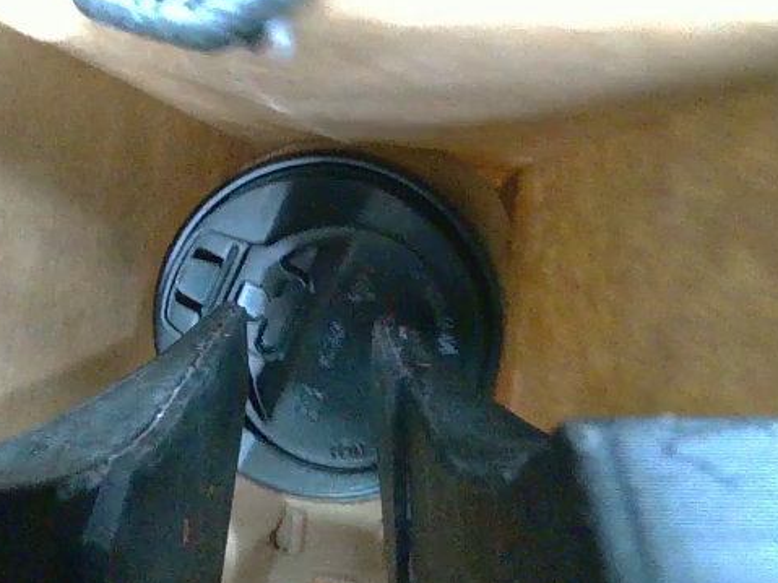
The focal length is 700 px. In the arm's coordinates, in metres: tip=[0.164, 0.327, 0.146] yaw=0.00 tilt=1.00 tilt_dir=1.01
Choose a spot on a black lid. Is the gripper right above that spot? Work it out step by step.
Black lid: at (325, 241)
Spot straight below the gripper: (213, 296)
Error right in the picture ≈ 0.021 m
Error up in the picture ≈ 0.015 m
Picture right, in the arm's axes = (cos(yaw), sin(yaw)) = (cos(0.00), sin(0.00)) = (1.000, 0.000)
Picture up, in the arm's axes = (-sin(yaw), cos(yaw)) = (0.000, 1.000)
Move = error right · picture right + error up · picture up = 0.021 · (1.000, 0.000) + 0.015 · (0.000, 1.000) = (0.021, 0.015) m
Target = tip + move = (0.164, 0.327) + (0.021, 0.015) = (0.185, 0.342) m
Distance to move = √(0.021² + 0.015²) = 0.026 m
Lined up (within 0.02 m)? 0.026 ≥ 0.02, so no
